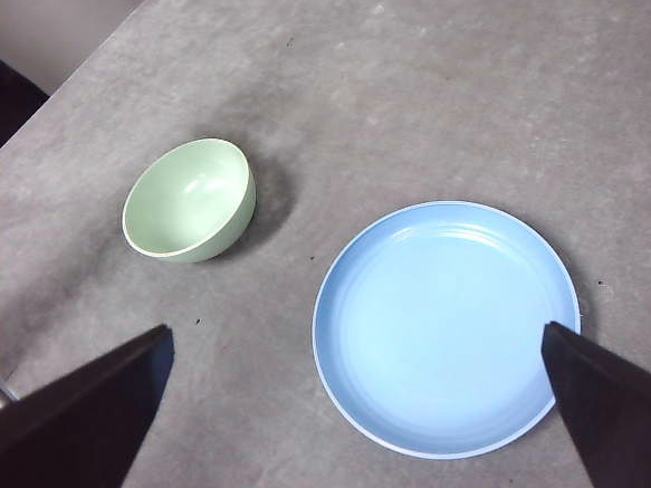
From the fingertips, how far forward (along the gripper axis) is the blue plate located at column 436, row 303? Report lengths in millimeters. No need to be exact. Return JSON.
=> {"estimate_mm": 252}
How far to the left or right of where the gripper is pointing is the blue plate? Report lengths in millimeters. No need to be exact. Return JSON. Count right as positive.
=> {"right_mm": 64}
